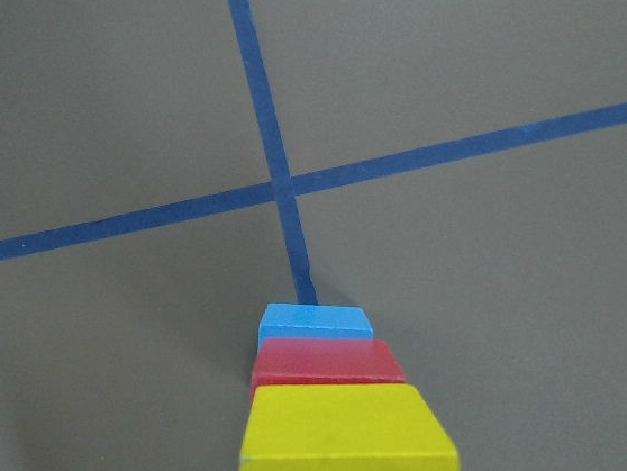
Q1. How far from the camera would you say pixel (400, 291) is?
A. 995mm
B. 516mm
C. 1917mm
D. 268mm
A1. D

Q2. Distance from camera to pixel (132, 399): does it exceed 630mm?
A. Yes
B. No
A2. B

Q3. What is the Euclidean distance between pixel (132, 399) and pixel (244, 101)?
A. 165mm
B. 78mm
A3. A

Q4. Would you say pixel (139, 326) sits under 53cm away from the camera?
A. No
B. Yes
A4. B

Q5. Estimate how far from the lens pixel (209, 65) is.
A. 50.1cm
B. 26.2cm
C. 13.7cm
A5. B

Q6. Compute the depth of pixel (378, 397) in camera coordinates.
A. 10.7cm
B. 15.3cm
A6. B

